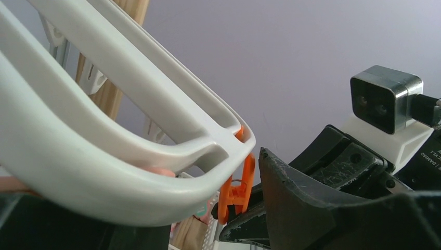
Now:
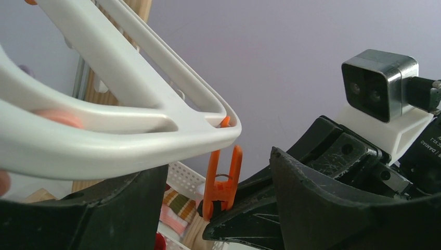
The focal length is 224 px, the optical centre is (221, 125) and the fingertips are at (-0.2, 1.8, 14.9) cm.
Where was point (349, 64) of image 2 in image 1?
[358, 78]
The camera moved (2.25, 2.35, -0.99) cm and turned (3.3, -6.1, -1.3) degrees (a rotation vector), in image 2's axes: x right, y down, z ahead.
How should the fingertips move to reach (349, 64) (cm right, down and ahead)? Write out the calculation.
Match in image 1: (358, 78)
Lens distortion: small
With the camera's turn undone = (358, 78) rotated by (-3.3, 6.1, 1.3) degrees = (392, 92)
Shift in x = 392 - 349 = 43 px
Pixels from centre = 392 - 221 = 171 px
Depth = (focal length * move right - pixels from centre * move ahead) / shift = (224 * 2.25 - 171 * (-0.99)) / 43 = (504 - (-169.29)) / 43 = 673.29 / 43 = 15.7 cm
Right of the camera = (x - centre x) * depth / focal length = (349 - 221) * 15.7 / 224 = 9.0 cm
Down from the camera = (y - centre y) * depth / focal length = (64 - 125) * 15.7 / 224 = -4.3 cm
Offset = (right, down, depth) - fingertips = (9.0, -4.3, 15.7) - (-0.2, 1.8, 14.9) = (9.2, -6.1, 0.8) cm
Between the fingers? no
